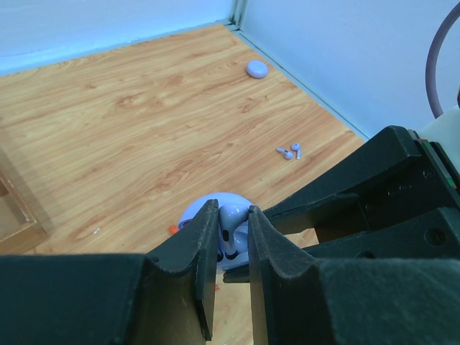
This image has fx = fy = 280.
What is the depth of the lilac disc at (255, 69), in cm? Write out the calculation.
Physical size ≈ 5.1 cm
Edge pixels: (246, 69), (268, 69)
Size in the image = 268 - 246 = 22 px
Depth = focal length * physical size / size in the image = 280 * 5.1 / 22 = 64.9 cm
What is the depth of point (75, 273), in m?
0.03
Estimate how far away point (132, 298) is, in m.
0.04
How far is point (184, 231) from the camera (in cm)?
10.2
